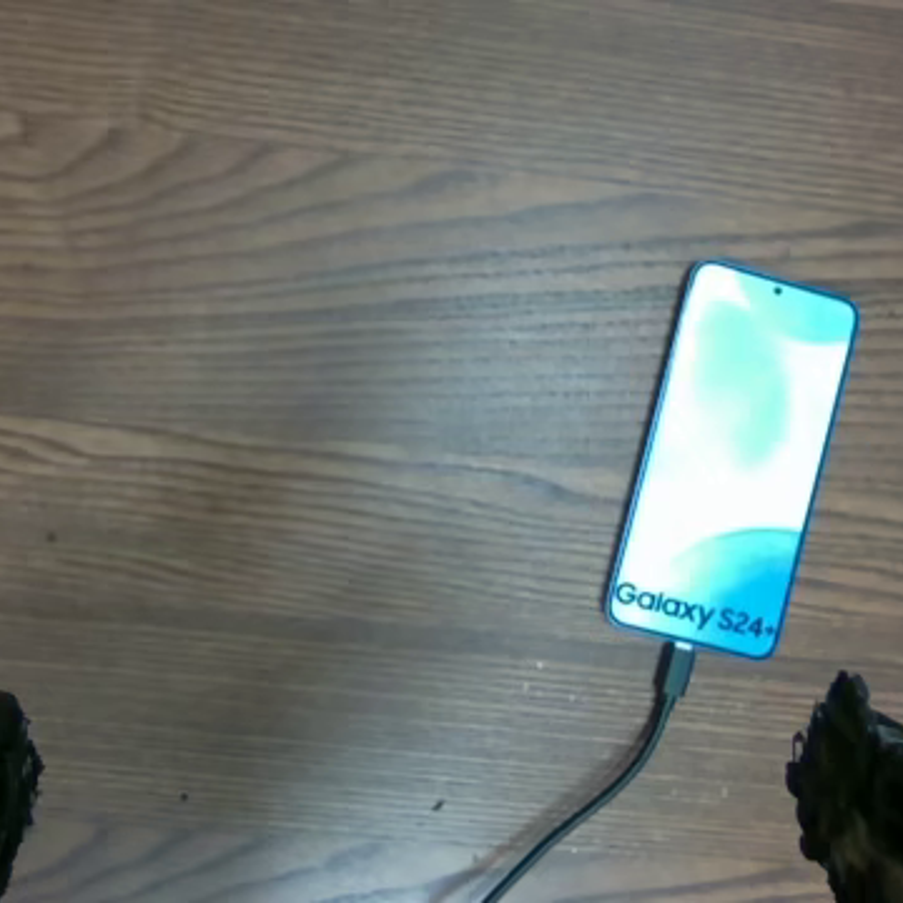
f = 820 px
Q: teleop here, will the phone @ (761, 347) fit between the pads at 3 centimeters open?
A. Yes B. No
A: B.
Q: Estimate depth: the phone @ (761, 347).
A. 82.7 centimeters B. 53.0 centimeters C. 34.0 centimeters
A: C.
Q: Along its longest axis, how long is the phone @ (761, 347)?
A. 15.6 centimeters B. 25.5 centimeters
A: A.
